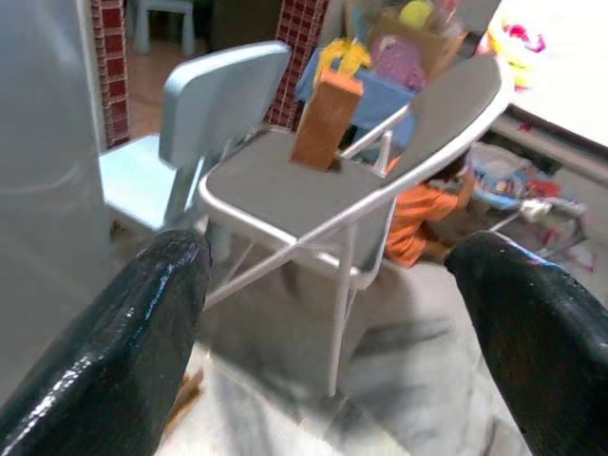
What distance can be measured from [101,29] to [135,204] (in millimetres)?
376

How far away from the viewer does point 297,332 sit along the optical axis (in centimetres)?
101.7

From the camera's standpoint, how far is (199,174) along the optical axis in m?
0.769

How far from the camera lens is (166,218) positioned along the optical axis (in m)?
0.812

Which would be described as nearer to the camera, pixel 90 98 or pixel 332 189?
pixel 90 98

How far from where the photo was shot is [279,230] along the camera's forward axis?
0.712 meters

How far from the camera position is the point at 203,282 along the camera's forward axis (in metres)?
0.096

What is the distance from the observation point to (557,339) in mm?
64

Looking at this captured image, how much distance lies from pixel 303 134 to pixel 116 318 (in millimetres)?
831

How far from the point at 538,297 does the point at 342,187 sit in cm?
80.9

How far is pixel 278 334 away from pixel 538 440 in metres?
0.965

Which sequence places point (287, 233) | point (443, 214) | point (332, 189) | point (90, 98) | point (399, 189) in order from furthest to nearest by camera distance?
point (443, 214)
point (332, 189)
point (287, 233)
point (399, 189)
point (90, 98)

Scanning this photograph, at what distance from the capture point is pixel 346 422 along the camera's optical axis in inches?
34.52

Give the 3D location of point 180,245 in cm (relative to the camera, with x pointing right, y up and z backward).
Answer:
(-2.7, -0.4, -8.4)

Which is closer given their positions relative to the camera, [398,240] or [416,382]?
[416,382]

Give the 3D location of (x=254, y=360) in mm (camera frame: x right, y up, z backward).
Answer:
(-122, -327, -931)

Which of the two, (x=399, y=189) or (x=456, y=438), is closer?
(x=399, y=189)

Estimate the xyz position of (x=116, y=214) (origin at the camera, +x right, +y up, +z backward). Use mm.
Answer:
(-404, 26, -821)

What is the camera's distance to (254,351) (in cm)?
94.7

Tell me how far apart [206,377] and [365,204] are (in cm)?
57.5

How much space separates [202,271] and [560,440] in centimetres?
7.8

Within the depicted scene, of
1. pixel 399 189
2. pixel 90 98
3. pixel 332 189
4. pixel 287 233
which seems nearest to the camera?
pixel 90 98

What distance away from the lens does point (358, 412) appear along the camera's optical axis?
2.951 feet
